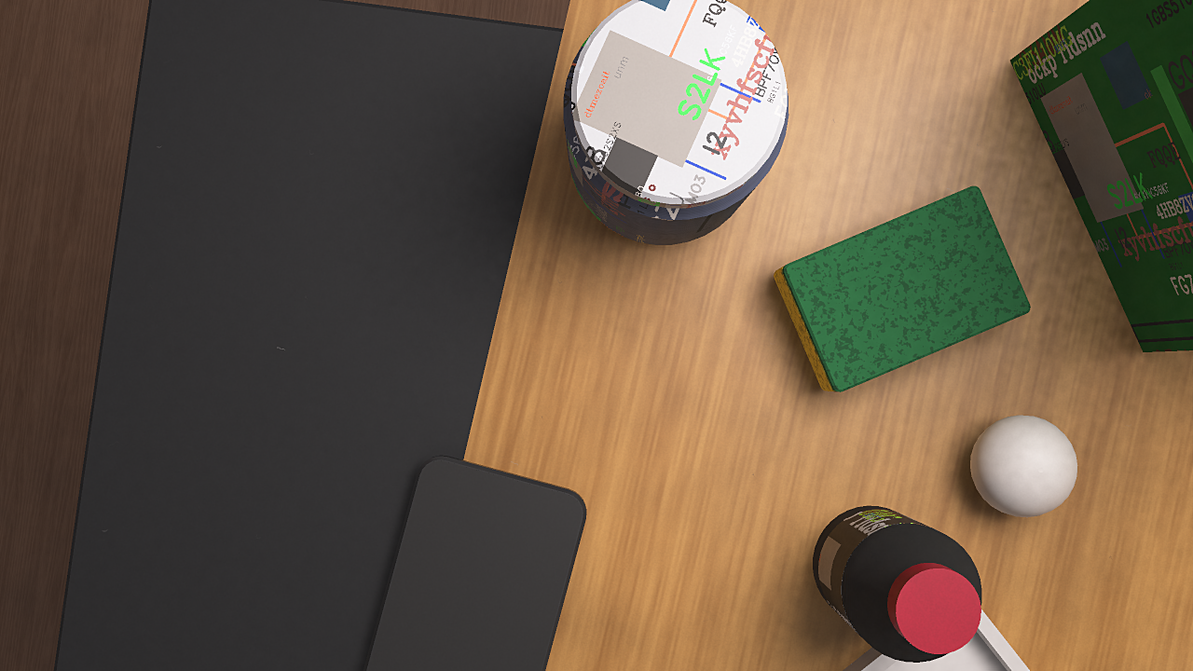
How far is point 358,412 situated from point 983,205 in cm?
28.1

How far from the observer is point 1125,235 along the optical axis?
0.525 meters

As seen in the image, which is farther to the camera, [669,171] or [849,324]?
[849,324]

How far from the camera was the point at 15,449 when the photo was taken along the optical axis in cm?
147.2

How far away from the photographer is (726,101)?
1.457 ft

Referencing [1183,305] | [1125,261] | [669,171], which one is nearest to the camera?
[669,171]

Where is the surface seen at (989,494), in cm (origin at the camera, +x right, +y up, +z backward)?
(16.3, -6.6, -52.8)

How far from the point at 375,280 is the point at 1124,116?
1.027ft

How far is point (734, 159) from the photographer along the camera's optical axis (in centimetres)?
44.3

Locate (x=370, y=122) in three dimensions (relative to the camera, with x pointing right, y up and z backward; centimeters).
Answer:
(-10.0, 9.4, -56.2)

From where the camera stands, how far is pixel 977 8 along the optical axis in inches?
22.16

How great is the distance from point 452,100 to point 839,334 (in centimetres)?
19.7

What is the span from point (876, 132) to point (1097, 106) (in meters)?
0.095

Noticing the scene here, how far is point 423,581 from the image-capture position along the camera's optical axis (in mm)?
547

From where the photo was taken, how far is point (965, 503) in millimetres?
556

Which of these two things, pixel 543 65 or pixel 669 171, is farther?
pixel 543 65

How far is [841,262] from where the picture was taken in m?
0.527
